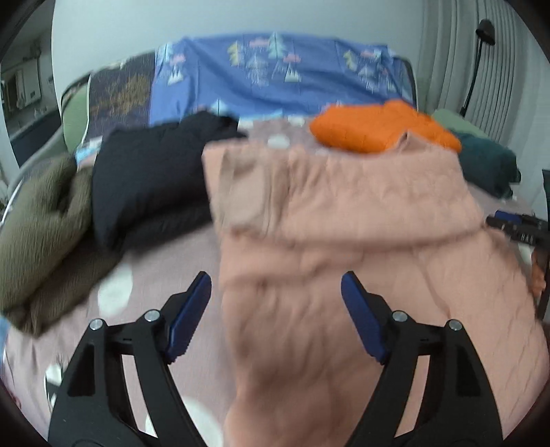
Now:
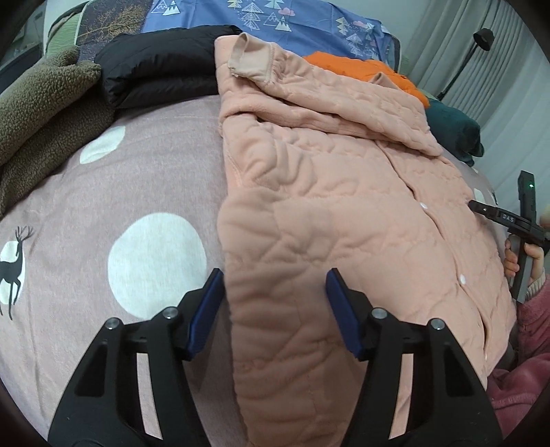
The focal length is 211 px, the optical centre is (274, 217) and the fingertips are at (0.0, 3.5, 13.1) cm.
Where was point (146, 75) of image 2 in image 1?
[134, 219]
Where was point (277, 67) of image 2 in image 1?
[279, 193]
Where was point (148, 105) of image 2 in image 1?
[150, 244]
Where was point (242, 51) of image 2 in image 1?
[231, 177]
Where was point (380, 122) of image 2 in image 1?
[413, 234]
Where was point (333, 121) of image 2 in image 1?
[354, 258]
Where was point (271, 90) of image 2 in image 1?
[273, 238]
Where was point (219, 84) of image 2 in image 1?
[214, 225]
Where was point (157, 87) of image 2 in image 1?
[151, 229]
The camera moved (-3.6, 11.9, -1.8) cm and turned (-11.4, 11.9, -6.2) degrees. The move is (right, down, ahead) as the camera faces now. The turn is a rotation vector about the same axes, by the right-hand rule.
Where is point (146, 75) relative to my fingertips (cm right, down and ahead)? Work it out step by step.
Match in image 1: (134, 219)
Lens distortion: too large to triangulate
Depth ≈ 17.5 cm
Right of the camera ≈ -15.6 cm
Down from the camera ≈ -17.1 cm
Offset = (right, down, depth) - fingertips = (-15.6, -17.1, 17.5) - (0.0, 3.5, 13.1) = (-15.6, -20.6, 4.4) cm
Would the fingertips close on that exact spot? no
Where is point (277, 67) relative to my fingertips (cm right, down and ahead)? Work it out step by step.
Match in image 1: (279, 193)
Lens distortion: too large to triangulate
Depth ≈ 20.9 cm
Right of the camera ≈ 0.4 cm
Down from the camera ≈ -18.1 cm
Offset = (right, down, depth) - fingertips = (0.4, -18.1, 20.9) - (0.0, 3.5, 13.1) = (0.4, -21.6, 7.8) cm
Would the fingertips close on that exact spot? no
